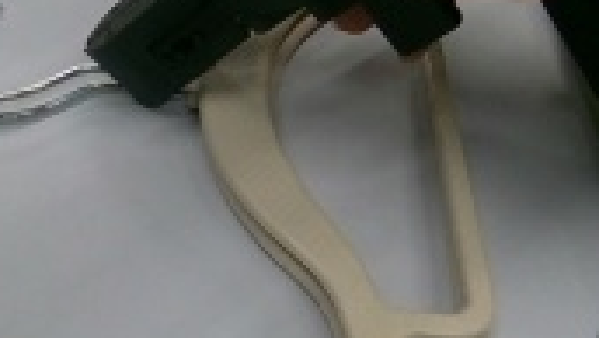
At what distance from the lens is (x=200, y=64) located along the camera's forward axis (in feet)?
0.654

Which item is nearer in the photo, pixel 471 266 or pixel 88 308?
pixel 88 308

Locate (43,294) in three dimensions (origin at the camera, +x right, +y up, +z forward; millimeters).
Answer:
(-56, -28, 159)

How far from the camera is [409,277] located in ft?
0.596

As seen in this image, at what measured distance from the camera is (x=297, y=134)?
0.687ft

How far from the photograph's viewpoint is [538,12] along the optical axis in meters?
0.272

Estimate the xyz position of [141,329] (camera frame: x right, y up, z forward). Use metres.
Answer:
(-0.034, -0.035, 0.158)

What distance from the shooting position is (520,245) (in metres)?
0.195

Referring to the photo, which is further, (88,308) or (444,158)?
(444,158)

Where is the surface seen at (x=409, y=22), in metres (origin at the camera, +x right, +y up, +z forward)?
(0.026, 0.035, 0.192)

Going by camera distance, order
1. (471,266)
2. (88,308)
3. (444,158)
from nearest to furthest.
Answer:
(88,308), (471,266), (444,158)

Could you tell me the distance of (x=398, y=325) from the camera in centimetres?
16.5

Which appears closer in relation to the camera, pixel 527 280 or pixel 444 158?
pixel 527 280

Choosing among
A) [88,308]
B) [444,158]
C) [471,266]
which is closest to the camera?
[88,308]

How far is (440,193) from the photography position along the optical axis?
0.203 meters

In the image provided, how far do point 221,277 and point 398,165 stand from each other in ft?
0.206

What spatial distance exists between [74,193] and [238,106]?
51 mm

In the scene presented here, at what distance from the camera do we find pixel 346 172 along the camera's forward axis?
0.202 metres

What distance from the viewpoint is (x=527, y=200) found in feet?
0.679

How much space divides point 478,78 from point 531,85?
0.016 m

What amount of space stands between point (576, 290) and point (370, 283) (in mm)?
52

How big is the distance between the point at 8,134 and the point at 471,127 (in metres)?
0.129

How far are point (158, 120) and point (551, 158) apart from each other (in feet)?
0.358
